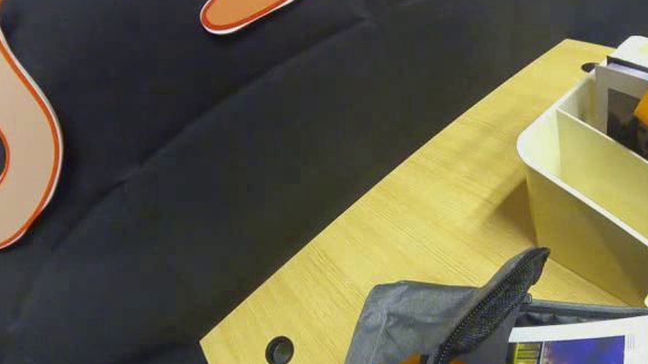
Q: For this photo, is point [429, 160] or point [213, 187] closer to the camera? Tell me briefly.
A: Point [213, 187] sits closer.
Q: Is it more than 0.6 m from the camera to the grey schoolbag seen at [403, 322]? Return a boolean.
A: False
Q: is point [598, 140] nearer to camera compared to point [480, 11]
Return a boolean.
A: True
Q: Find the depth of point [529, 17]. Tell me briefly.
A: Roughly 0.579 m.
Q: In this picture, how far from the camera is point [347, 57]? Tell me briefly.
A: I'd say 0.464 m.
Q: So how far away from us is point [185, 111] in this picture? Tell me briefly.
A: It's 0.400 m away.
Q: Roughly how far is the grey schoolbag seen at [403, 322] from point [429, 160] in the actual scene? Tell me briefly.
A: About 0.353 m.
